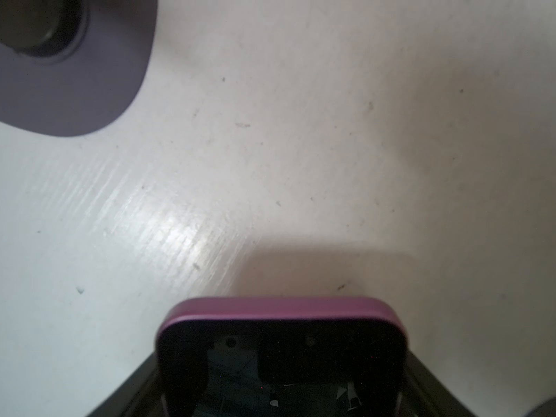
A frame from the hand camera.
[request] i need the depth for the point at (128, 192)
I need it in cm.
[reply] around 8.8 cm
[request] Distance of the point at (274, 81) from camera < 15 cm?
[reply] yes
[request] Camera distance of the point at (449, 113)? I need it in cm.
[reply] around 8.7 cm
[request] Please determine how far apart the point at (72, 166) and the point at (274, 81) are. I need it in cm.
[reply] around 8.0 cm
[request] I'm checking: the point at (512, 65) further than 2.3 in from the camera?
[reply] yes
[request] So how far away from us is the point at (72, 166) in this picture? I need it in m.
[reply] around 0.087 m
